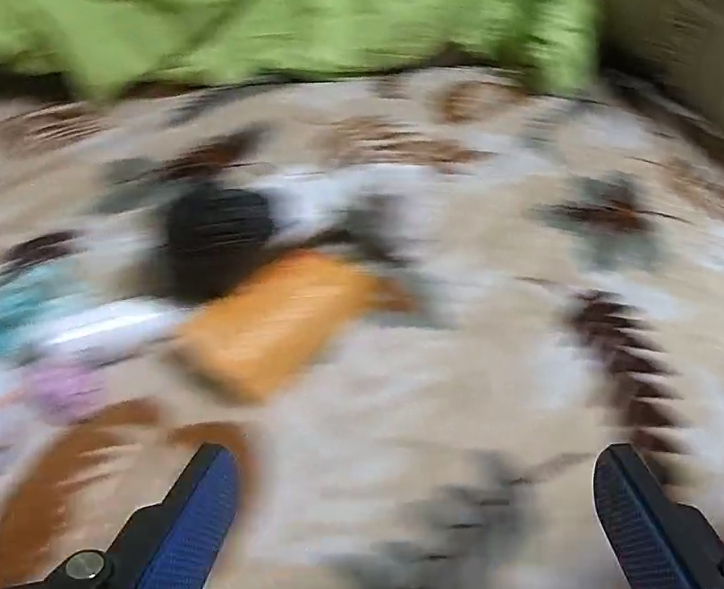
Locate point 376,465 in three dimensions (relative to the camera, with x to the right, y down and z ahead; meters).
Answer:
(0.006, 0.078, 0.243)

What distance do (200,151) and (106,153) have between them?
88 millimetres

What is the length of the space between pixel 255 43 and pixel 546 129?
0.347 metres

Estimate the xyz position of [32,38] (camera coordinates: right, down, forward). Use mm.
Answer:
(-340, -257, 441)

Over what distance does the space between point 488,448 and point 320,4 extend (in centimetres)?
55.1

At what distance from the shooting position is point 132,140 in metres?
0.459

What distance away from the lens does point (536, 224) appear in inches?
16.00

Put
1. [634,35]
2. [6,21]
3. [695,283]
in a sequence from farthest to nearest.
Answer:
[634,35] → [6,21] → [695,283]

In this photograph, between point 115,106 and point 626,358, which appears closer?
point 626,358

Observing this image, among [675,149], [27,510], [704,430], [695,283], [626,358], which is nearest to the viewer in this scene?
[27,510]

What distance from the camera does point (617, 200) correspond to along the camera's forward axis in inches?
17.72

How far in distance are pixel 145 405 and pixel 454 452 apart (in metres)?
0.154

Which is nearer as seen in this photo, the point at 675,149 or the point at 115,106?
the point at 115,106

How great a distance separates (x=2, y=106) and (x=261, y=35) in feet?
1.025

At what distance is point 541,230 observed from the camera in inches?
15.76

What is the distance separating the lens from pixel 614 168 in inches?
19.64

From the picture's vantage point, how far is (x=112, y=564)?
2.91 inches

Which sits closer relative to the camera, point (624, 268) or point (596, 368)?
point (596, 368)

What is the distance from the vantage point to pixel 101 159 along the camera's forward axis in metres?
0.429

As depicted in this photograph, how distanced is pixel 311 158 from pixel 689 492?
0.376 m

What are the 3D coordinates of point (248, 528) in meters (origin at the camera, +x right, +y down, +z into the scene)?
(-0.049, 0.097, 0.213)

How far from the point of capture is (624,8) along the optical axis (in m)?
0.631

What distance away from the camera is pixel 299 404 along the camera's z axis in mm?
269
